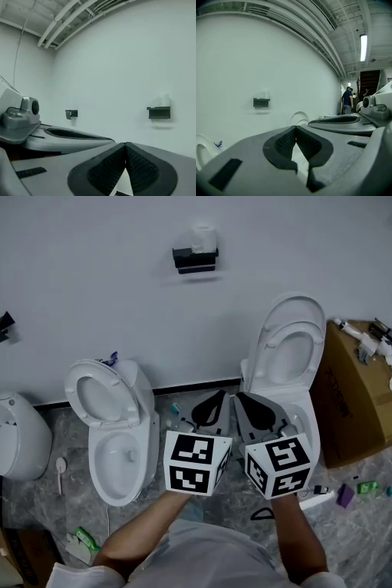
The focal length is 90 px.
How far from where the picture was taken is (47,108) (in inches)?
86.00

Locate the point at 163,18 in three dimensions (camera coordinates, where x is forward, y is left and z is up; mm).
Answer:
(586, -611, 872)

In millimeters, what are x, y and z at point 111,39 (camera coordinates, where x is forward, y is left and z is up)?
(1027, -141, 748)

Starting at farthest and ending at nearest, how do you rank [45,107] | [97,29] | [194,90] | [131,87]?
[45,107]
[97,29]
[131,87]
[194,90]

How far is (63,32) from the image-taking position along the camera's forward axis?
2102mm

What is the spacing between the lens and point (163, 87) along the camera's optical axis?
589 mm

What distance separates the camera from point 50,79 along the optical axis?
2291 millimetres

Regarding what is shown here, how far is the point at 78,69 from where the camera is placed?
1445 millimetres

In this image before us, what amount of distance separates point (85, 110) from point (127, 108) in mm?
604

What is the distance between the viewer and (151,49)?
2.201 feet

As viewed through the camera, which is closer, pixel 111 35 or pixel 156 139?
pixel 156 139

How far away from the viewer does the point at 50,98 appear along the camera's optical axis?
2.23m

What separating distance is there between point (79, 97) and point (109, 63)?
0.64 meters

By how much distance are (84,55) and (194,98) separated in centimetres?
150.3

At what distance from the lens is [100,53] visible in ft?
3.71

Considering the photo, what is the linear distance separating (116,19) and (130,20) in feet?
0.89

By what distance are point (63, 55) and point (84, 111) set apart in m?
1.46

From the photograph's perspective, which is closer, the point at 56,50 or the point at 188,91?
the point at 188,91

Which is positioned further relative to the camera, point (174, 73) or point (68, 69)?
point (68, 69)

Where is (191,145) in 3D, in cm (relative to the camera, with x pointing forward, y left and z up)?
(38.3, -66.7, -37.2)

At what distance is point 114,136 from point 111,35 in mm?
1243

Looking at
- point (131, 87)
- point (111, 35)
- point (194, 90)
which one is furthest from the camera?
point (111, 35)

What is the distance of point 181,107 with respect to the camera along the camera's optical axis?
0.47 meters
